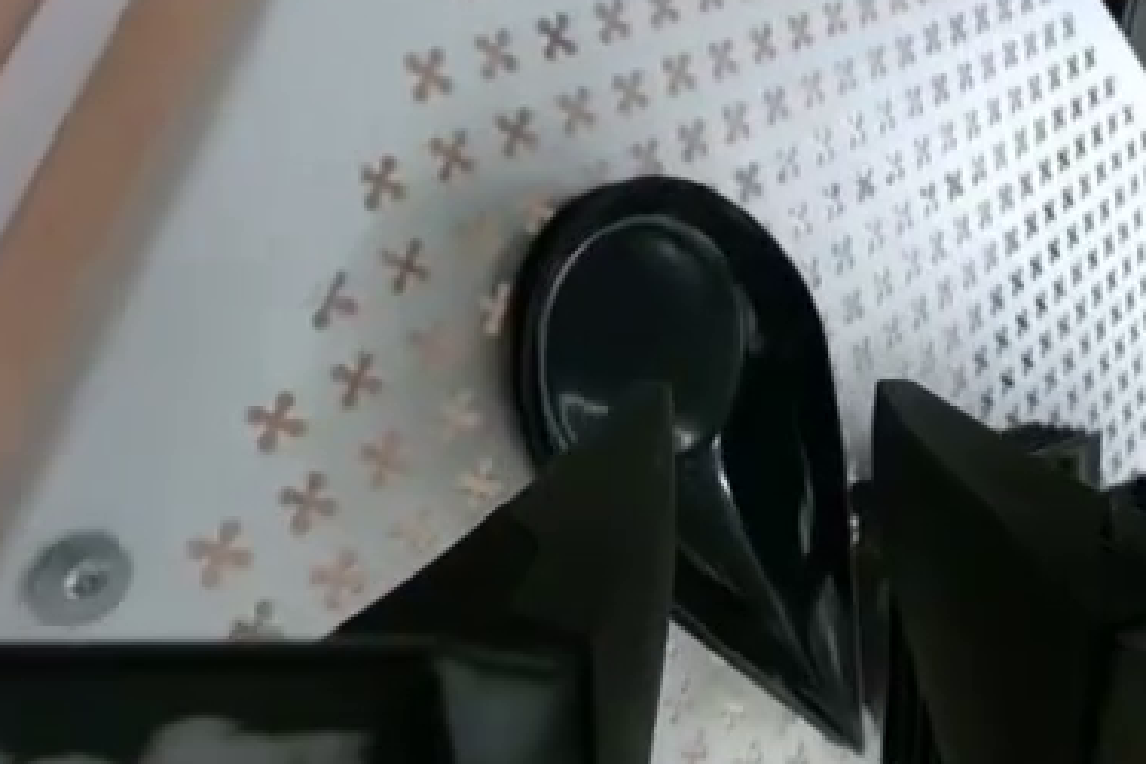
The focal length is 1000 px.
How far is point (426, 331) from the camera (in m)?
0.133
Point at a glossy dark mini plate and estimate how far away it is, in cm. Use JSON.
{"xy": [661, 291], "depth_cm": 15.3}
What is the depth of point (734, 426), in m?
0.156
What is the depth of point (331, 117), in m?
0.122
